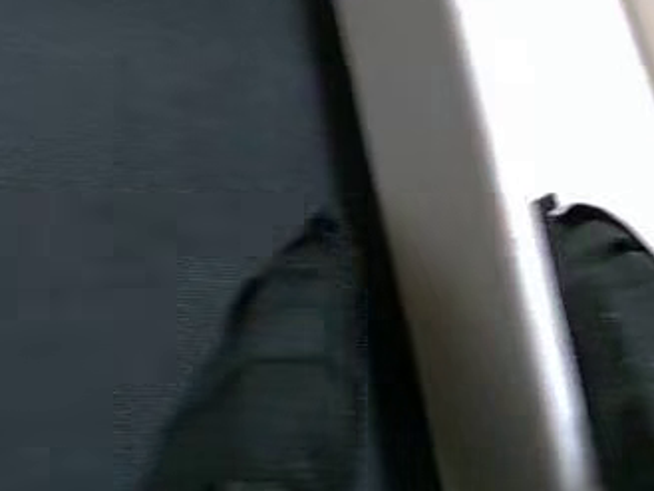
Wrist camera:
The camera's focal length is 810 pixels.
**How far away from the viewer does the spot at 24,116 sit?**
~12.3 centimetres

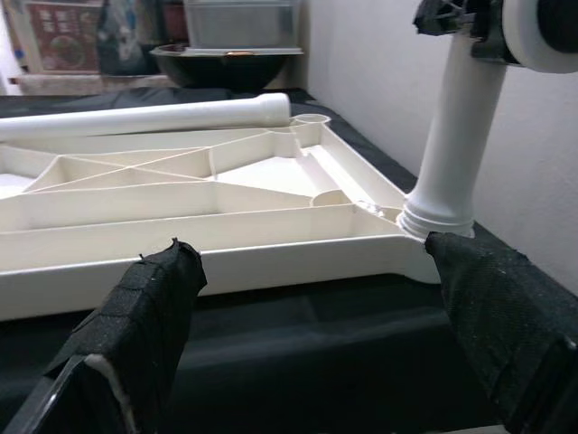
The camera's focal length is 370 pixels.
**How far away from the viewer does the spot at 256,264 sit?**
~24.2 centimetres

